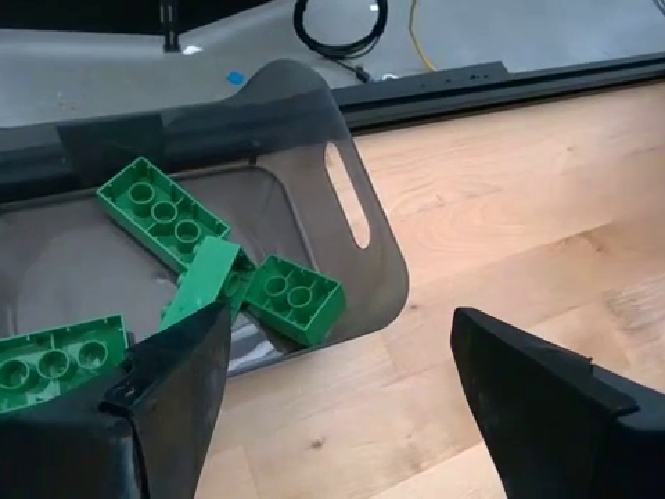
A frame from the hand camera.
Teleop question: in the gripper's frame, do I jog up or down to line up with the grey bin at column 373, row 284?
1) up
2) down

2

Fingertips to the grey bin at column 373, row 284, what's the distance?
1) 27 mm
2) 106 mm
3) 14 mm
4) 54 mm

2

